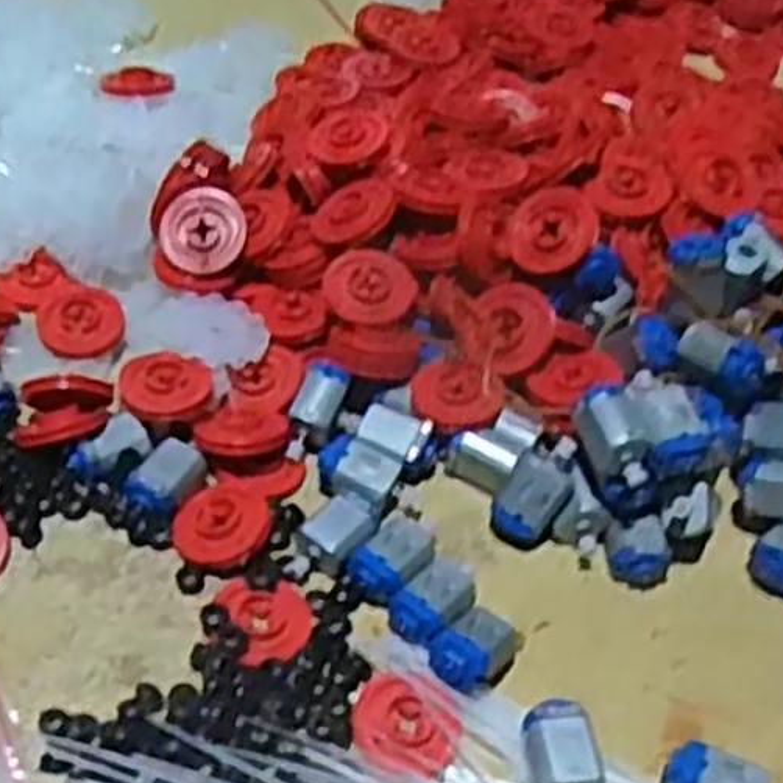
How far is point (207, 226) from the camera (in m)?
0.464
